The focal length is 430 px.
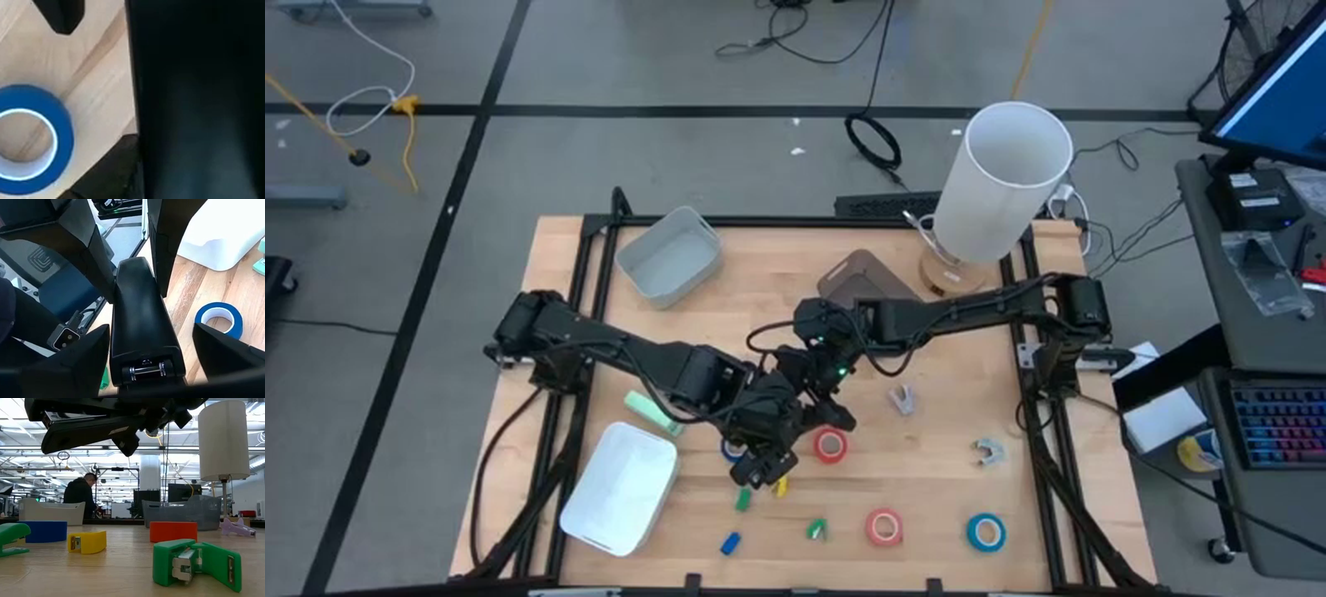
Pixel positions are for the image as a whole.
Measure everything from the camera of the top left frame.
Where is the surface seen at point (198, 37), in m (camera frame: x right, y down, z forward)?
(0.012, -0.011, 0.076)

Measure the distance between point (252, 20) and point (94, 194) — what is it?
0.135ft

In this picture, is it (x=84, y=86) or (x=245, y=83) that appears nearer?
(x=245, y=83)

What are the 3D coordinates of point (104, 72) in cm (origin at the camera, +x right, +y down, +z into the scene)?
(-1.7, -1.7, 26.9)

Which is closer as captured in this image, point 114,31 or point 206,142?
point 206,142

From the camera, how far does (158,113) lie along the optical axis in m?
0.085

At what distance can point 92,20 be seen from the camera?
0.262m

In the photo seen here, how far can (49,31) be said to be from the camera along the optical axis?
25.9cm

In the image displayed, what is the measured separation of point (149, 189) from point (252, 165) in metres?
0.023

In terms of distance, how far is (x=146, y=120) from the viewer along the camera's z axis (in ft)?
0.282

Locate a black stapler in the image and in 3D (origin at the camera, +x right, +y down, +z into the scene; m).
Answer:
(198, 32), at (0.012, -0.012, 0.076)

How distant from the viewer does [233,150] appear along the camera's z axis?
3.43 inches

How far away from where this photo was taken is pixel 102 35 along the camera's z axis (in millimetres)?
265

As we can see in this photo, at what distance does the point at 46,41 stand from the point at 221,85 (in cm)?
19.4

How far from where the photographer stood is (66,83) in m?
0.266

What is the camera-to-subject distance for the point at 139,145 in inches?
3.62
